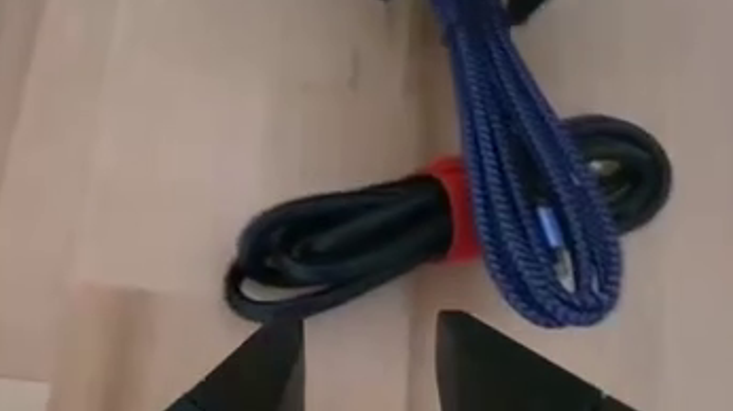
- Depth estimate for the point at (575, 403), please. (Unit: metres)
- 0.074 metres
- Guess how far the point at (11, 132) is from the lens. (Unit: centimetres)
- 17.6 centimetres
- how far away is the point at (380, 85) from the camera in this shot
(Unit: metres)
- 0.205 metres
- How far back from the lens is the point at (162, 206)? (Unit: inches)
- 7.1 inches
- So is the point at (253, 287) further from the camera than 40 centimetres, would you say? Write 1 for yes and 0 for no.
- 0
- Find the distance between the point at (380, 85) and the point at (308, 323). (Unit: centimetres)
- 7.3 centimetres
